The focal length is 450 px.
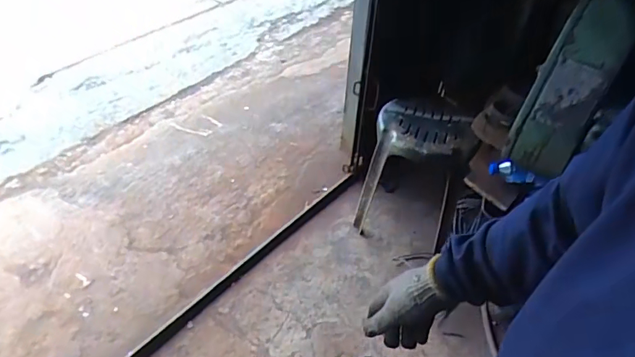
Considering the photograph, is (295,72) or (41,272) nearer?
(41,272)

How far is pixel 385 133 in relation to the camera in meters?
1.343

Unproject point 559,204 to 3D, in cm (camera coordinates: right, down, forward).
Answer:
(22.4, 2.4, 41.9)

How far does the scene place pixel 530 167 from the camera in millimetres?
1024

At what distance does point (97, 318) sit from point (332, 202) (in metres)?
0.855

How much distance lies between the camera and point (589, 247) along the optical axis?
0.773 ft

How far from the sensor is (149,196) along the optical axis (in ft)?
5.841

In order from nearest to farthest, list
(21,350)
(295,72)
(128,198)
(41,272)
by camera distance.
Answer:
(21,350), (41,272), (128,198), (295,72)

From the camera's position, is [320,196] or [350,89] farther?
[320,196]

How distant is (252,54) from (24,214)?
4.566 ft

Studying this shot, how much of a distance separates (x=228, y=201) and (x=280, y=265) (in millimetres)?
339

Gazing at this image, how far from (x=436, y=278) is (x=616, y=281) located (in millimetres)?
327

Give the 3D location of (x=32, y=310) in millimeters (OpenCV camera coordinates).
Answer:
(-881, 408, 1399)

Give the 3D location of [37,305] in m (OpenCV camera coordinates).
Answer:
(-0.877, 0.398, 1.420)

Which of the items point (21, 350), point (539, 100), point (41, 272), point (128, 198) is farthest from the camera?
point (128, 198)

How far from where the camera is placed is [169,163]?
1.907 meters

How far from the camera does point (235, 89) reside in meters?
2.345

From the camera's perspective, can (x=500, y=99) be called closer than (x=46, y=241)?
Yes

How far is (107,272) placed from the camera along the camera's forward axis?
150.1 centimetres

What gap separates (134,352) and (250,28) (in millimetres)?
1880

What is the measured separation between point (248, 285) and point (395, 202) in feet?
2.071

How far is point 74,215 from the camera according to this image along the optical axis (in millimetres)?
1770

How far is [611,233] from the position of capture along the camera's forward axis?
0.222 m
